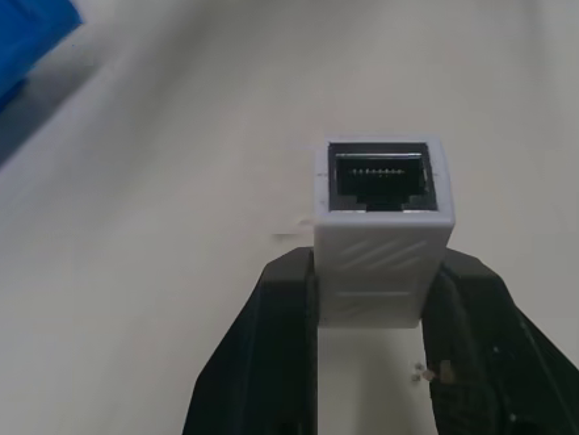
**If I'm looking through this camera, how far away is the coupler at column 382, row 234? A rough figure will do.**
Around 0.08 m.

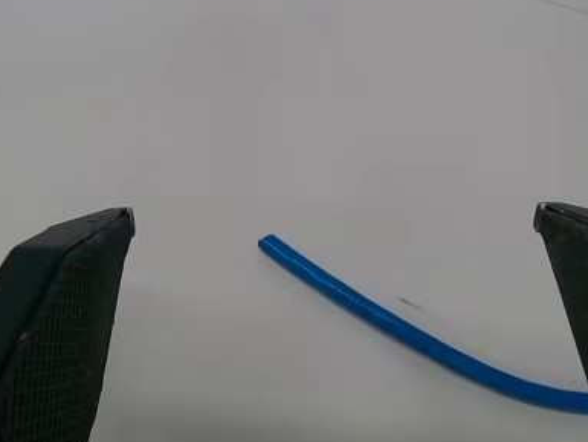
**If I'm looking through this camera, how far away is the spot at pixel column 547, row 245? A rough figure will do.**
Around 0.10 m.

